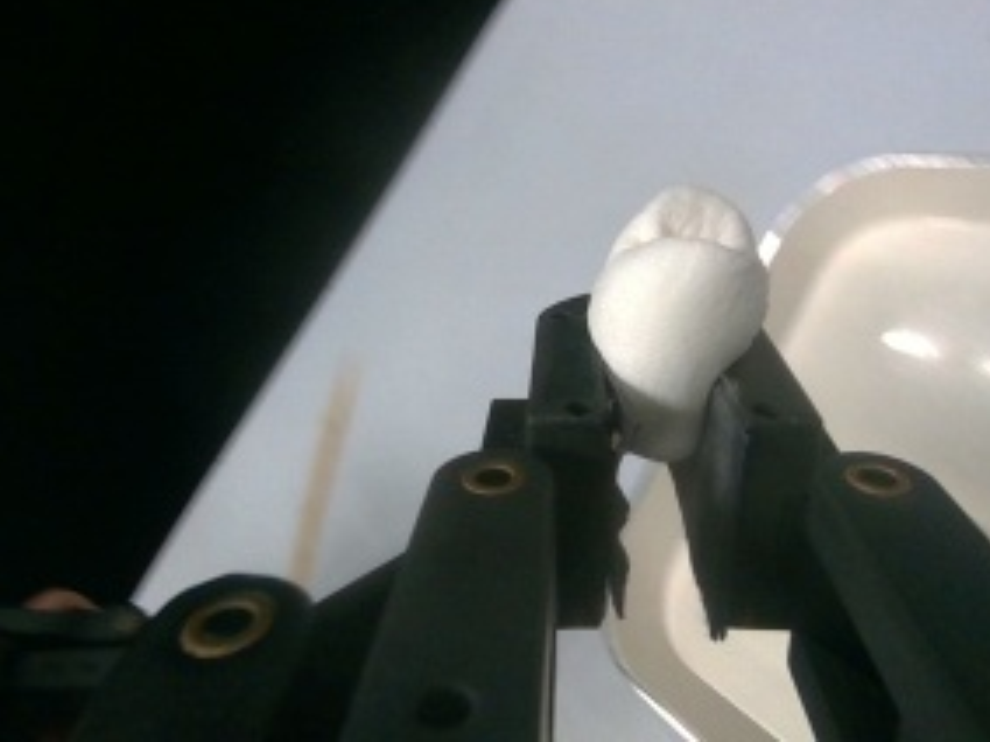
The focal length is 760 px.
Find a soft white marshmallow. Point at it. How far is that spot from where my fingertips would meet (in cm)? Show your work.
Where the fingertips would meet: pixel (625, 380), depth ≈ 11.2 cm
Soft white marshmallow: pixel (676, 309), depth ≈ 8.7 cm
Forward = object depth − fingertip depth = 8.7 − 11.2 = -2.5 cm
Right of the fingertips ≈ 0.4 cm
Down from the fingertips ≈ -1.0 cm
Total distance = √(forward² + right² + down²) = √((-2.5)² + 0.4² + (-1.0)²) = 2.7 cm
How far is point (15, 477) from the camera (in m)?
0.756
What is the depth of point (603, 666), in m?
0.213
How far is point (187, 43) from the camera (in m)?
0.700
